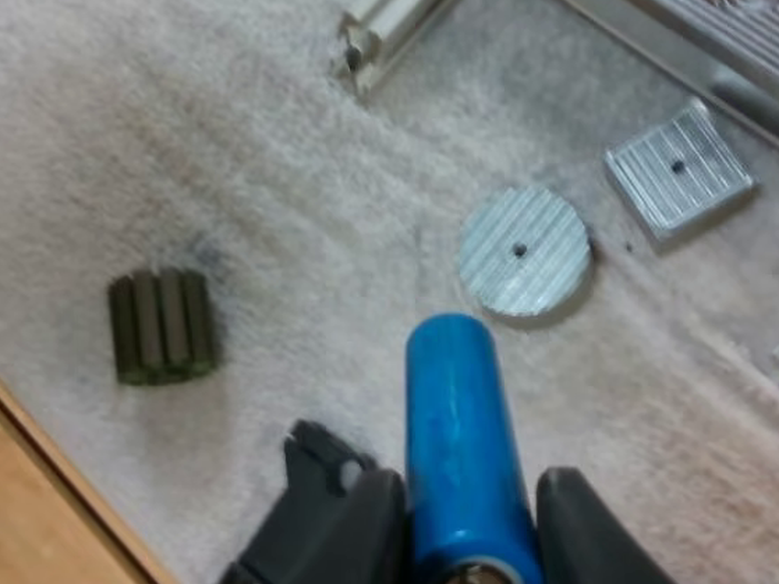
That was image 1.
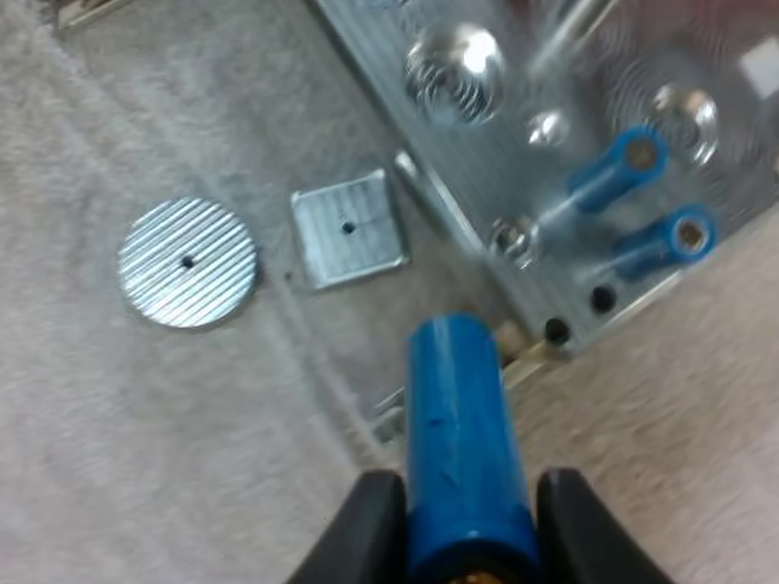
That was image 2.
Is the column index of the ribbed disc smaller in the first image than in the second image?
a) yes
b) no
b

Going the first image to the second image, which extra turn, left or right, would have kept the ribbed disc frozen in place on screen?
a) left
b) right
a

